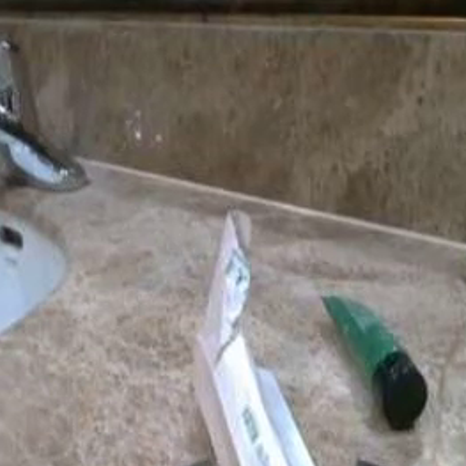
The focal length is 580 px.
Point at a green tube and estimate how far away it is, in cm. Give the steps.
Position in the image: (367, 353)
Endpoints: (351, 299), (417, 421)
Size in pixels = sqrt((417 - 351)^2 + (421 - 299)^2) = 139 px
Physical size: about 7.6 cm
Distance = focal length * physical size / size in pixels = 580 * 7.6 / 139 = 31.7 cm
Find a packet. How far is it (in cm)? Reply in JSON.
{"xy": [247, 413], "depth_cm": 22.7}
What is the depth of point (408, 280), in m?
0.408
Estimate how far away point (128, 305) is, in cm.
39.6
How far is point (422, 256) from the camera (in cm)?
43.9
